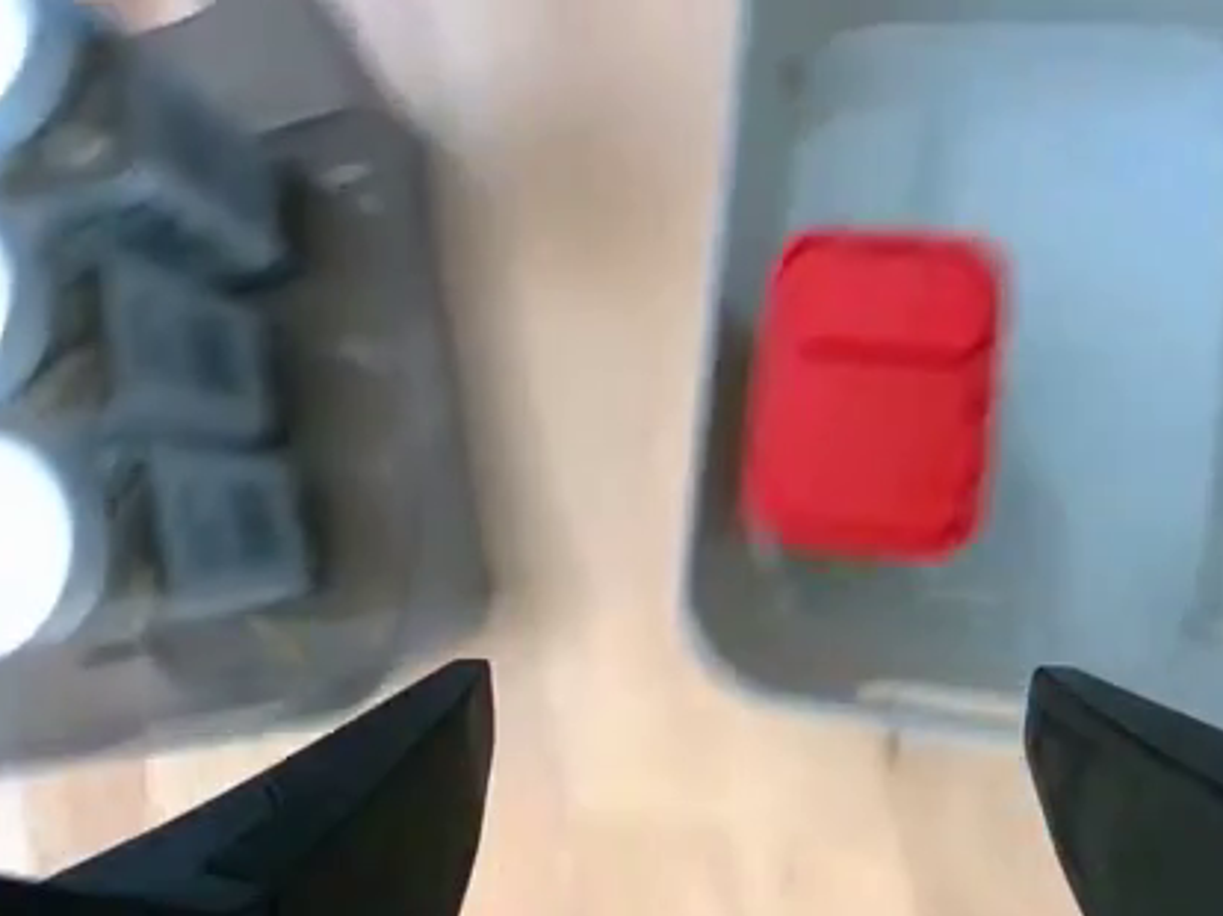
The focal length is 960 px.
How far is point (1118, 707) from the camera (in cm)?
9.1
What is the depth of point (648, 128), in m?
0.283
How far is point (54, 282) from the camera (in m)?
0.210
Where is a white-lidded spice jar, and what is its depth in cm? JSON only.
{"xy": [54, 545], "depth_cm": 19.2}
